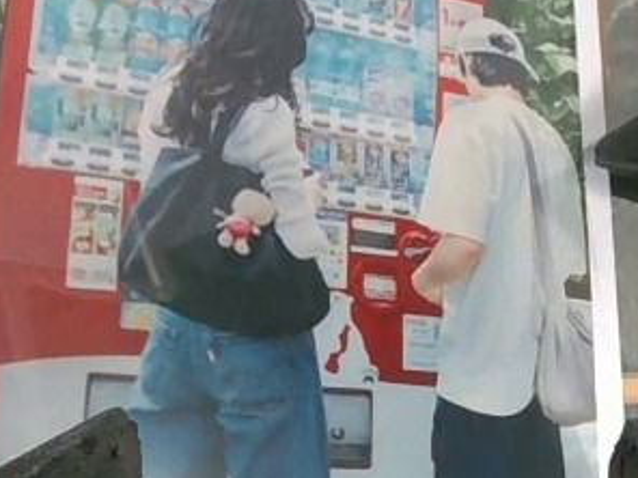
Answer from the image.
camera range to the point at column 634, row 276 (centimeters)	55.2
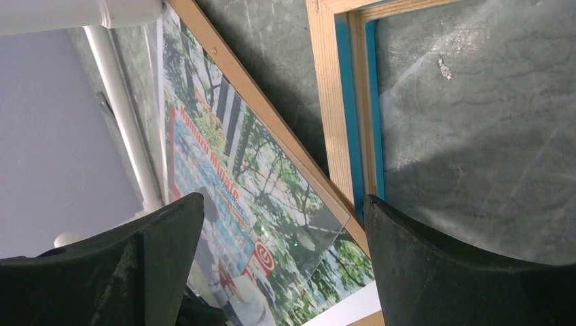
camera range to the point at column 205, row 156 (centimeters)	29.0
